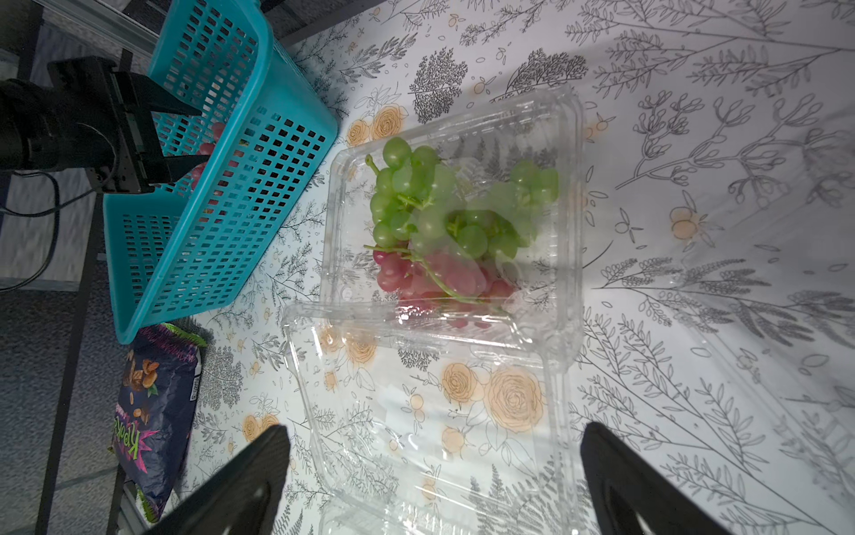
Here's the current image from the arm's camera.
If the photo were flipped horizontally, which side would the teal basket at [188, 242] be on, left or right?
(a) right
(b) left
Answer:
a
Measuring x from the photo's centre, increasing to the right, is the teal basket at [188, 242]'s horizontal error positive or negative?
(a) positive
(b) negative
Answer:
b
